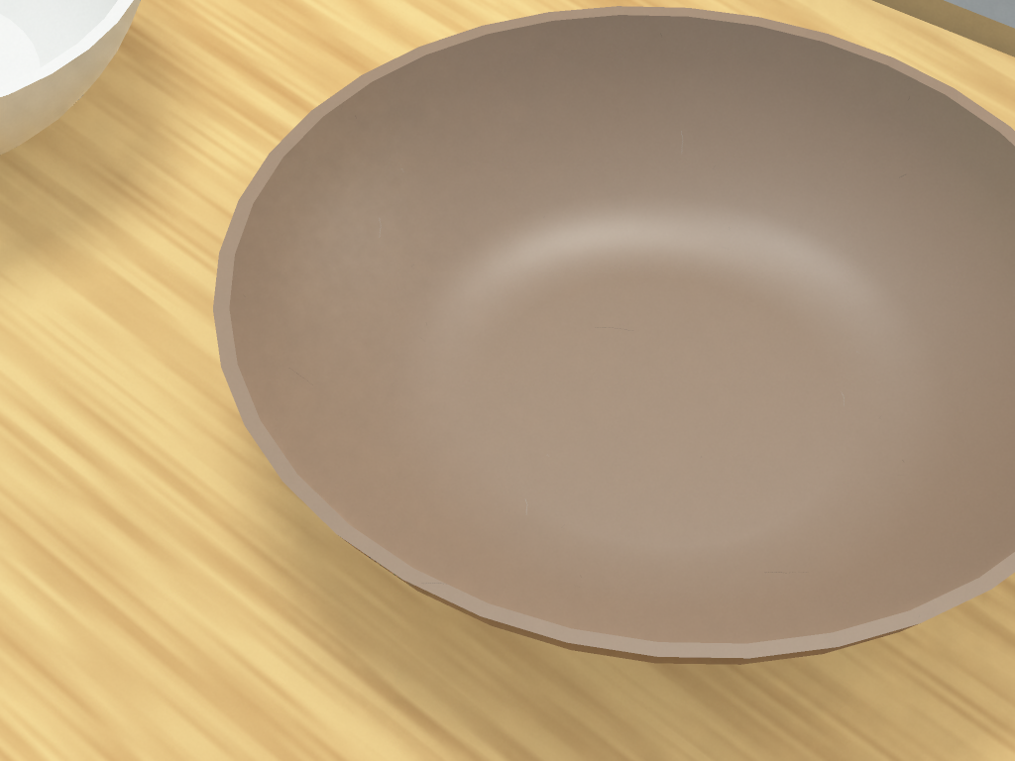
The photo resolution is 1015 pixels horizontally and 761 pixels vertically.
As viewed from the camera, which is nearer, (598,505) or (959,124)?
(598,505)

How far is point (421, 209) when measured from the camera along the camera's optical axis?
49.6 centimetres

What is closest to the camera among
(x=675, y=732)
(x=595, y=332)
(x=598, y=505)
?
(x=675, y=732)

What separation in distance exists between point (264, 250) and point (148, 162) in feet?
0.237

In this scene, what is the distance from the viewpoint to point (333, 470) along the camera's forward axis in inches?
17.34

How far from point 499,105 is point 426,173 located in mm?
23

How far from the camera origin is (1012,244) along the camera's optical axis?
0.482m

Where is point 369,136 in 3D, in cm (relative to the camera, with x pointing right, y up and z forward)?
(-2.8, 5.0, 49.2)

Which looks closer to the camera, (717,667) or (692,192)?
(717,667)

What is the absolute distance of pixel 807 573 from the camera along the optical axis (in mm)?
446

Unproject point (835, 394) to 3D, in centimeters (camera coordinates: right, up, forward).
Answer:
(6.5, -0.3, 47.9)

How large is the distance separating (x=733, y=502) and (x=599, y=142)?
93 millimetres

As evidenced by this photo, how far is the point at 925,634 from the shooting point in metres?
0.444

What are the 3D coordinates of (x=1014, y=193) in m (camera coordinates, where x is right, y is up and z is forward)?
(0.101, 0.037, 0.484)

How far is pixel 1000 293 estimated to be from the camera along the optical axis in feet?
1.573

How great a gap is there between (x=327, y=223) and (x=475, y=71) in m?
0.049

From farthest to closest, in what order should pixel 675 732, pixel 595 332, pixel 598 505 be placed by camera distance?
1. pixel 595 332
2. pixel 598 505
3. pixel 675 732

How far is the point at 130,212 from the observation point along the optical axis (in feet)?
1.687

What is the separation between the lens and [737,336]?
19.26 inches

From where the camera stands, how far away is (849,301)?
49.5 centimetres

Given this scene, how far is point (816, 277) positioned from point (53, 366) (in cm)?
15.6

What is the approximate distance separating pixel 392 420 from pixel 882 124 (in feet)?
0.402

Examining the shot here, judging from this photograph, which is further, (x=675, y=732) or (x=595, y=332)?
(x=595, y=332)
